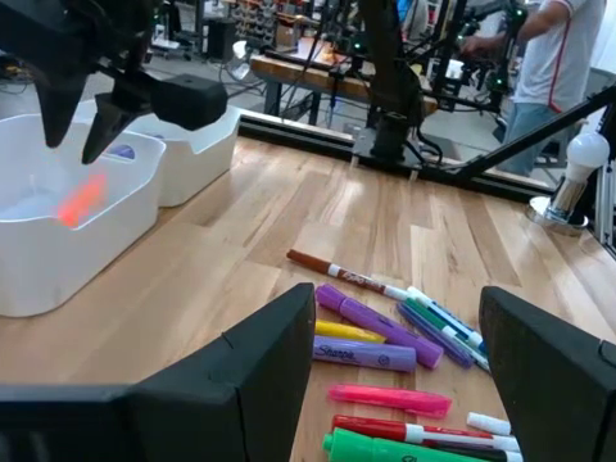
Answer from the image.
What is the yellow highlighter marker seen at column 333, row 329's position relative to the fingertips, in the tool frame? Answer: 3.9 cm left, then 13.0 cm down, then 19.2 cm forward
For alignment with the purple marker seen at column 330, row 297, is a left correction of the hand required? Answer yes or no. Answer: yes
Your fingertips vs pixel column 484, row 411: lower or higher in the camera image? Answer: higher
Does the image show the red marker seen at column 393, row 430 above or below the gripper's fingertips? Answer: below
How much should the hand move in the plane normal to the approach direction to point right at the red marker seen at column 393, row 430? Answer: 0.5 cm right, then 15.2 cm down
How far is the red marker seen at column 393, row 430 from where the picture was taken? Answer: around 26.4 cm
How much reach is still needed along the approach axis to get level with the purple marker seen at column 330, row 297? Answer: around 23.1 cm
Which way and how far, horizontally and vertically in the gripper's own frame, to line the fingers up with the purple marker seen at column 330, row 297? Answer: 4.5 cm left, then 12.2 cm down
